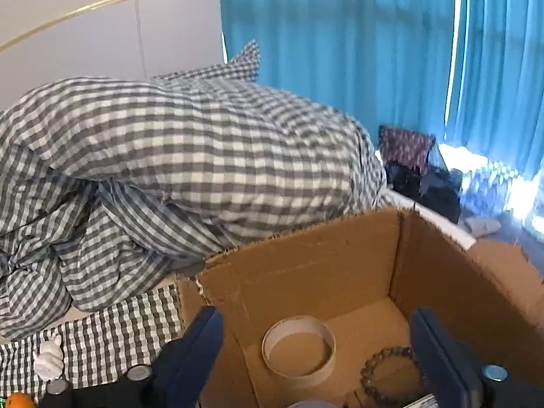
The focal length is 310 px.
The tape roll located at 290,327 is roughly 3.4 inches across.
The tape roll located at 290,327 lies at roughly 14.2 inches from the camera.
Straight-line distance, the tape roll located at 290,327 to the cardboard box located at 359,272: 4.1 inches.
